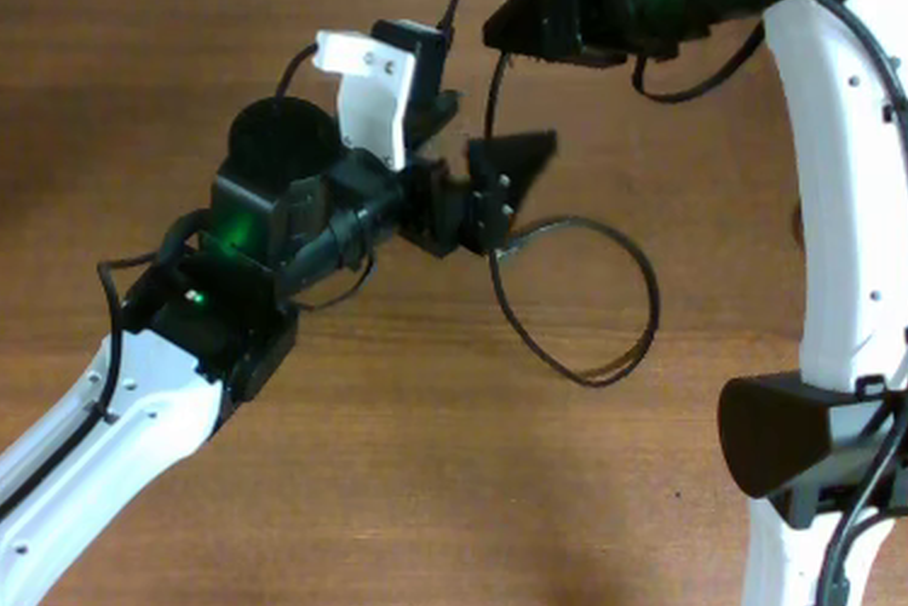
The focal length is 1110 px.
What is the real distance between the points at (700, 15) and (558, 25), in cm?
7.4
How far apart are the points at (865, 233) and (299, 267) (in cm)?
28.2
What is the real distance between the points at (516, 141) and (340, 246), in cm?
11.9
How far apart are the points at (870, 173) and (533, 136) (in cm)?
21.1
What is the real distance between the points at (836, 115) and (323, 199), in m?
0.239
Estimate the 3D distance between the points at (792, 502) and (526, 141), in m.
0.243
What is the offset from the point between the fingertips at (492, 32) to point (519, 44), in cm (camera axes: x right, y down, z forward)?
1.2, 1.4, -2.6
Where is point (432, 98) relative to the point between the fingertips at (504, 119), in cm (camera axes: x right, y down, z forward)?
-4.4, -1.7, 1.6
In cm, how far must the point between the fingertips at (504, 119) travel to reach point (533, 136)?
5.5
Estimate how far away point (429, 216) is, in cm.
63.8
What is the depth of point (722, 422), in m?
0.593
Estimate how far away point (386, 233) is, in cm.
64.4
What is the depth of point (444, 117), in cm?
73.2
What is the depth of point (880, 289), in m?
0.478
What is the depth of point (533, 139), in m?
0.649
